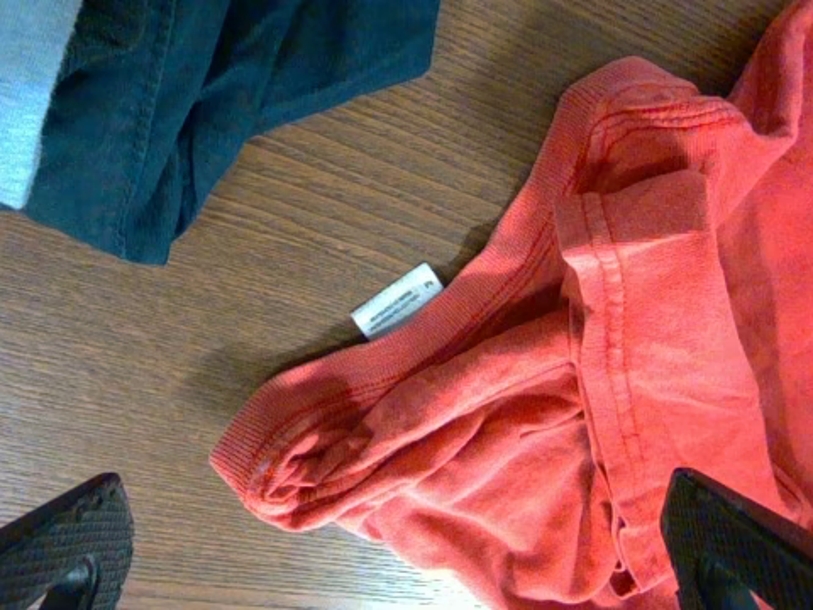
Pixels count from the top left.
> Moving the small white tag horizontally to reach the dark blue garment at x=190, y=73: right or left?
Left.
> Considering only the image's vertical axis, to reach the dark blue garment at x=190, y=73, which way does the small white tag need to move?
Up.
